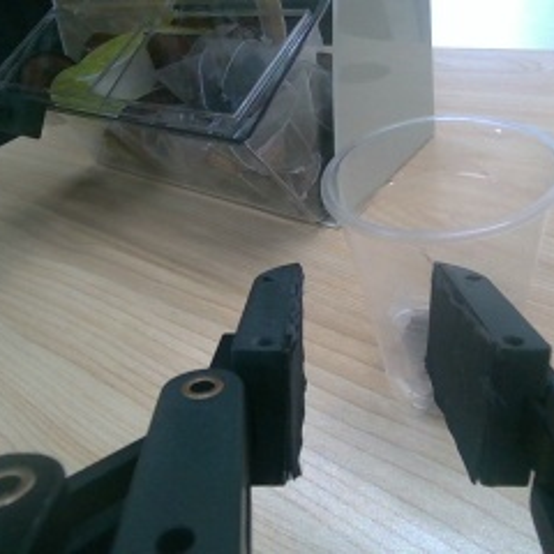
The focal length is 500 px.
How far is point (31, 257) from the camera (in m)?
0.333
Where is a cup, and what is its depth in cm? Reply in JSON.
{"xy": [442, 190], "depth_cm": 19.1}
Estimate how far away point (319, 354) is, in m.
0.226
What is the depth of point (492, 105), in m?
0.383
